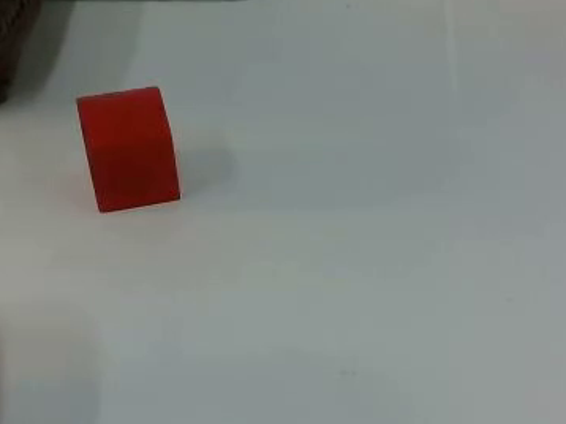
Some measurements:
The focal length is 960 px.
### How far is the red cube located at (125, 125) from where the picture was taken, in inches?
21.1 inches

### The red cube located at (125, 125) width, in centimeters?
4.7 centimeters

